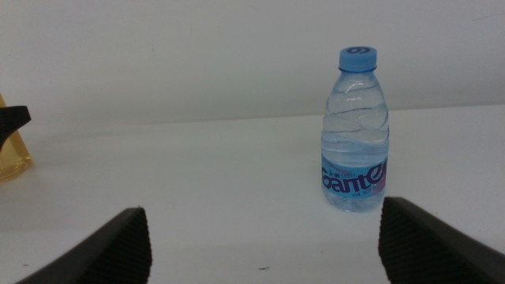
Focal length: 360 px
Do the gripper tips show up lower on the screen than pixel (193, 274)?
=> No
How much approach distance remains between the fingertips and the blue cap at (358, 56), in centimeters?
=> ~21.5 cm
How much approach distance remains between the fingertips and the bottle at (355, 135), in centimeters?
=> ~21.1 cm
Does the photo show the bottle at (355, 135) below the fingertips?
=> No
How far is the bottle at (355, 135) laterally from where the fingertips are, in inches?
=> Right: 3.5 in
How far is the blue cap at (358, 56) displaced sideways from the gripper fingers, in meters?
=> Right: 0.085 m
